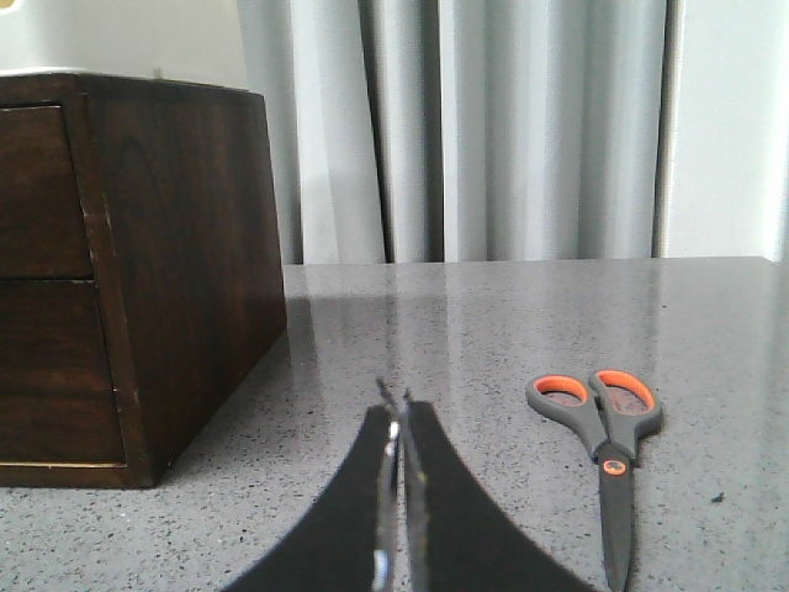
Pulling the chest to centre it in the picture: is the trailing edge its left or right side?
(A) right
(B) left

(B) left

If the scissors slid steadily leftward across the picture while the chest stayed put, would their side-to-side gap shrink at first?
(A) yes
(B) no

(A) yes

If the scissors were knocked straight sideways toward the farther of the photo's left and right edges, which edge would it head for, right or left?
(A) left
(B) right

(A) left

